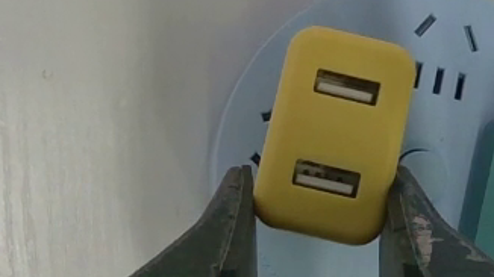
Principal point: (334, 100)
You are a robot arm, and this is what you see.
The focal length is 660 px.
From the gripper camera's point of view, where exactly is the yellow plug? Please answer with x, y, z in cm using the axes x right, y up, z backward.
(0.2, 0.1, -12.5)
How is the round blue socket positioned relative to the camera? Give its x, y, z in cm, where the axes are x right, y up, z backward.
(4.4, 0.7, -18.2)
